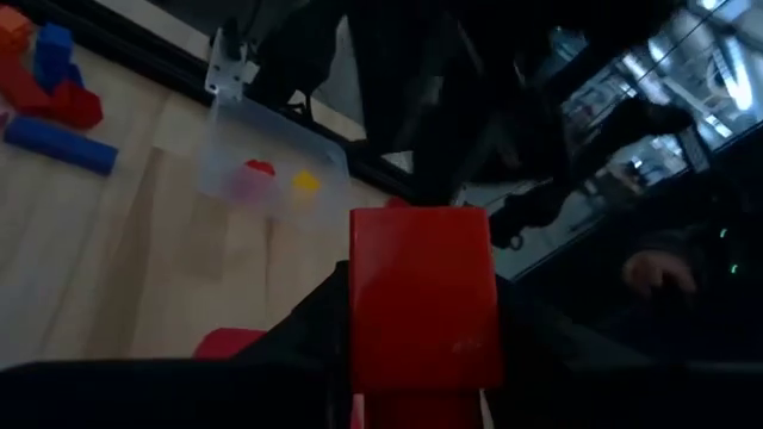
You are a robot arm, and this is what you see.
Prompt: How far back from the lens is the red block at x=425, y=346 in millimeters?
Response: 80 mm

Prompt: I'm about to grab the red block at x=425, y=346. How wide is it in millimeters?
Response: 31 mm

Prompt: What's the distance from my viewpoint to the blue block at x=32, y=135 in millimeters?
Response: 328 mm

